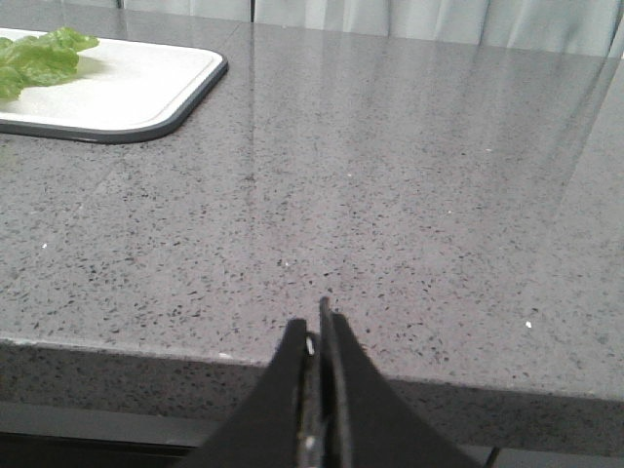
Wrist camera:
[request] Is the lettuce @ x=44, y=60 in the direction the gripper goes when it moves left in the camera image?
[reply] yes
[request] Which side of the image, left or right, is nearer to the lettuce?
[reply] left
